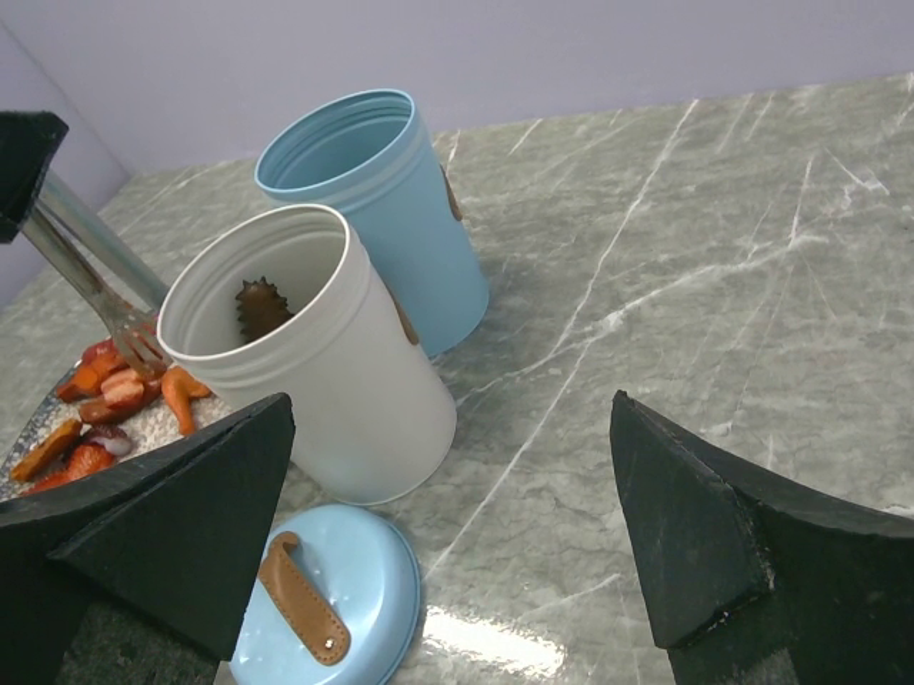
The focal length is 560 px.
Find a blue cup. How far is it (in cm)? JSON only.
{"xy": [332, 143], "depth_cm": 38.6}
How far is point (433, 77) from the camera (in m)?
0.584
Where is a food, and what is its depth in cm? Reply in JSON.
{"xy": [54, 445], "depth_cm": 42.9}
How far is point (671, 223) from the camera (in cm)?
42.4
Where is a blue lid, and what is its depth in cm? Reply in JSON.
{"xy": [353, 555], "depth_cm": 30.1}
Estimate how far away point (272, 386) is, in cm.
25.6
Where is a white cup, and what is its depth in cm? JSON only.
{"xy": [373, 407], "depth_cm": 29.4}
